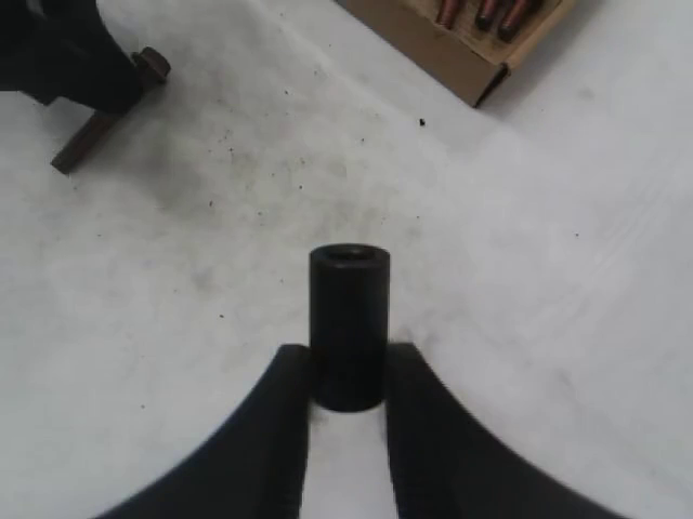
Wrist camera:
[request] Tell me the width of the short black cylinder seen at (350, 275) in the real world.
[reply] About 0.017m
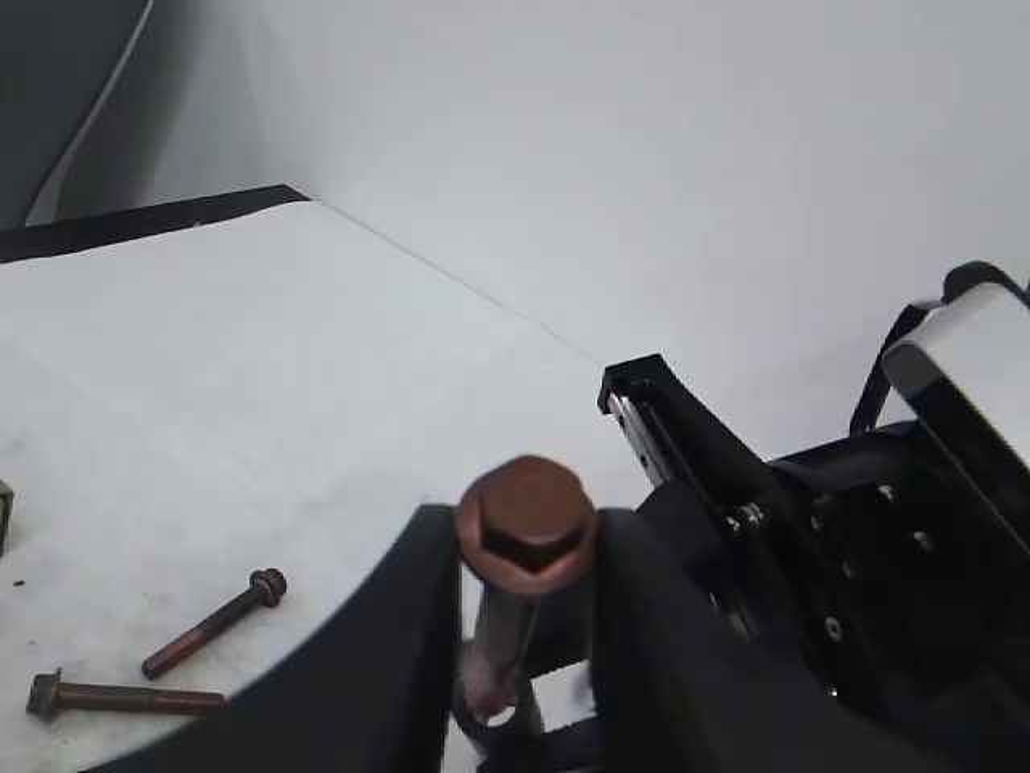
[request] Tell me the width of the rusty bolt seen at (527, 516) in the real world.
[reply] About 0.018m
